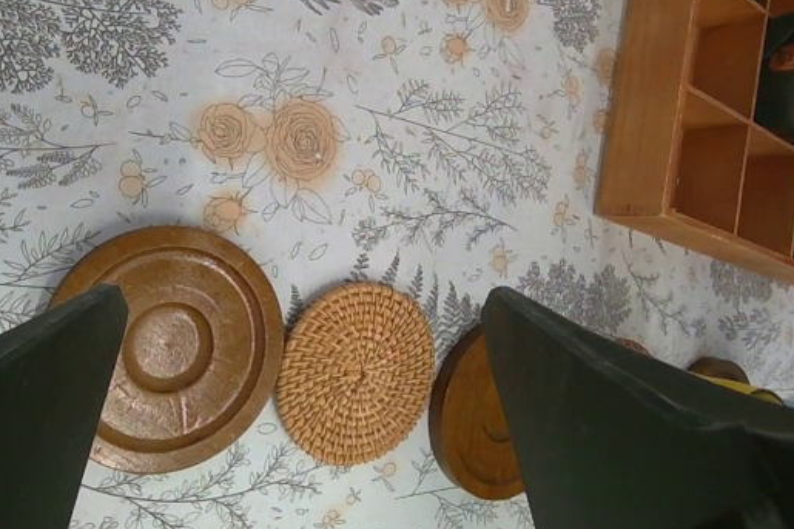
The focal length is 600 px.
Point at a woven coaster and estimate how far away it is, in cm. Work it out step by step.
Pixel: (355, 378)
Edges: (335, 463), (378, 284)
Size in pixels = √((378 - 335)² + (463 - 284)²) = 184 px
Physical size ≈ 9.5 cm
Depth = focal length × physical size / size in pixels = 600 × 9.5 / 184 = 31.0 cm
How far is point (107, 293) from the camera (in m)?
0.140
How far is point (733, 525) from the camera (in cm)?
6.4
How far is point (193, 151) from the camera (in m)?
0.278
